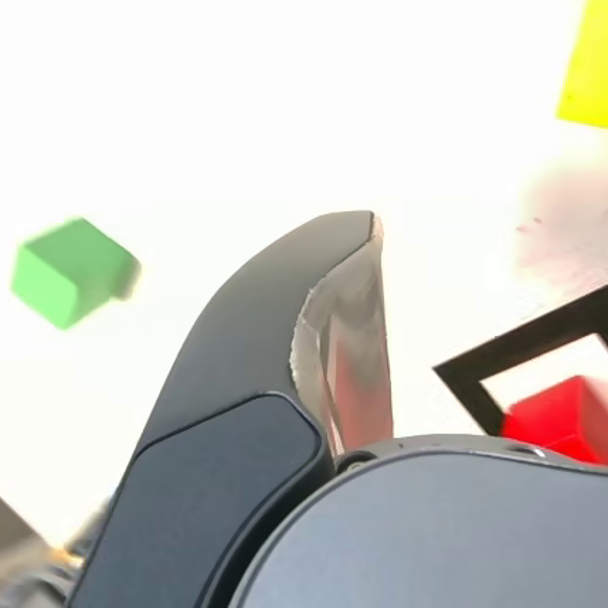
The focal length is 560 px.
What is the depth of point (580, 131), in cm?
20.9
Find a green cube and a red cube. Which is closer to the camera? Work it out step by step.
Green cube: pixel (71, 268), depth ~ 28.7 cm
Red cube: pixel (566, 420), depth ~ 23.6 cm
Comparison: 23.6 < 28.7
Answer: red cube
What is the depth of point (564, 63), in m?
0.200
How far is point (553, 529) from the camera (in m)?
0.052
